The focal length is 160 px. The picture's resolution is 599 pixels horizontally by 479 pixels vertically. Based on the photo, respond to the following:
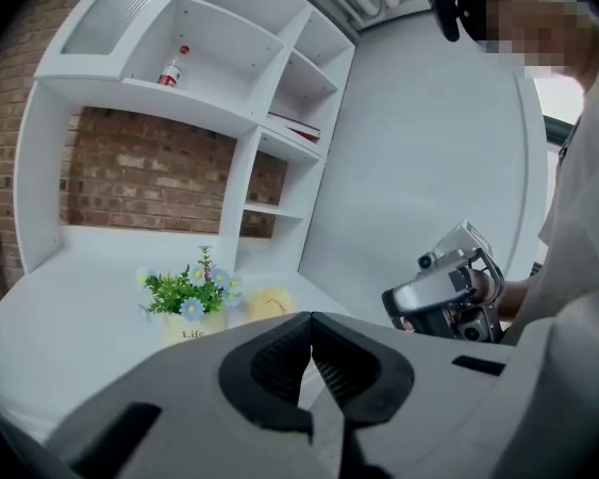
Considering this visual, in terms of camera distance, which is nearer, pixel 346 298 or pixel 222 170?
pixel 222 170

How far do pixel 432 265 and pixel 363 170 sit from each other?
78.9 centimetres

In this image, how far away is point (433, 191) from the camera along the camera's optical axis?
0.550m

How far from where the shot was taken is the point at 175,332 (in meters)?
0.236

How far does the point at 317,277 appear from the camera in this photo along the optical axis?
105.9 cm

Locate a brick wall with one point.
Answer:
(148, 175)

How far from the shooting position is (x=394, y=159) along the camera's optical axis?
0.682 metres

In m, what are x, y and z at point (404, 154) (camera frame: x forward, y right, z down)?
(0.638, 0.515, -0.417)

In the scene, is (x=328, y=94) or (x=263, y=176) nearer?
(x=328, y=94)

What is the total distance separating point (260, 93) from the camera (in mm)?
427

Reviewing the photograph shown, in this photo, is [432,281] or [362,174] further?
[362,174]

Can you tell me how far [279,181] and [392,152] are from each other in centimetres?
62.5

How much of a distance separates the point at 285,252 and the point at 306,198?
0.890 ft

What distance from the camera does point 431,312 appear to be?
0.388 ft

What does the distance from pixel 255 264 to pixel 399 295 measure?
24.61 inches

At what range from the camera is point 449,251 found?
15.7cm

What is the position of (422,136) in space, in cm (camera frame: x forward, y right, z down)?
(56.0, 58.7, -49.2)

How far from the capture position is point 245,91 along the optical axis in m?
0.520
